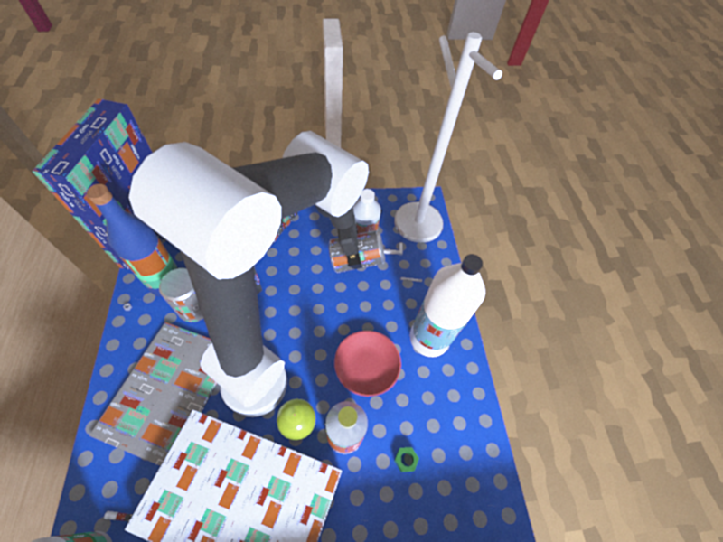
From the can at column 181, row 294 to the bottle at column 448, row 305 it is 505 millimeters.
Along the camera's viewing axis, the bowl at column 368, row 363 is 810 millimeters out.
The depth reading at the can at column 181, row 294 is 748 millimeters.
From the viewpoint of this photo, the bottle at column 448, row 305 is 632 millimeters away.
